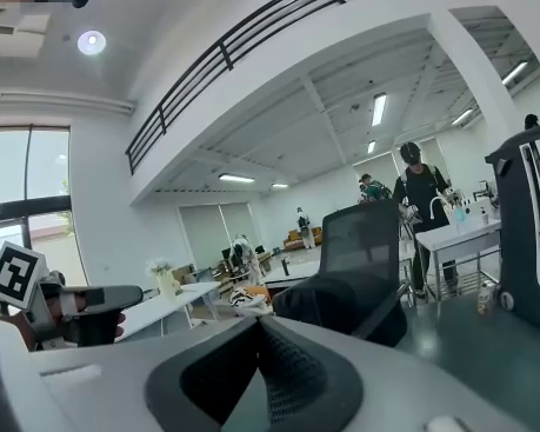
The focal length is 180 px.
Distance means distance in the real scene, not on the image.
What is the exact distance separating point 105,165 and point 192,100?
8.855ft

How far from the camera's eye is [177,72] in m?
2.607

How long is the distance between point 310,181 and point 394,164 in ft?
10.395

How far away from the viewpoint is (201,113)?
212.1cm

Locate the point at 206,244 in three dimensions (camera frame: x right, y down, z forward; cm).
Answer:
(-189.5, 83.1, 506.1)

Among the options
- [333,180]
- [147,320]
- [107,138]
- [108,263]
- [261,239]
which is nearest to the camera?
[147,320]

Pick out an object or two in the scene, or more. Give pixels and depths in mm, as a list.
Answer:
- bag (325, 301): 548 mm

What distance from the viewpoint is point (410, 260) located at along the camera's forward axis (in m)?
1.251

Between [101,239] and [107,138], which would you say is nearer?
[101,239]

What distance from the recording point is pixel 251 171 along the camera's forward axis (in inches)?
191.14

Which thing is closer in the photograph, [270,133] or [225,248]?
[270,133]

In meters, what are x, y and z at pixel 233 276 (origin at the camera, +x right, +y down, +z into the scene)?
(-1.066, 1.758, 4.959)

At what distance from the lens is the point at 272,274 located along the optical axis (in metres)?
2.059

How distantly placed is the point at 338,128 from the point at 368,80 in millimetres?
1541

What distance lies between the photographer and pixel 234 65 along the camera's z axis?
197.8cm

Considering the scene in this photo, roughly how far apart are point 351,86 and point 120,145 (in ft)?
16.564

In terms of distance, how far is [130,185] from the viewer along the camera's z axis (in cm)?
338.5

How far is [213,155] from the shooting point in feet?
10.528
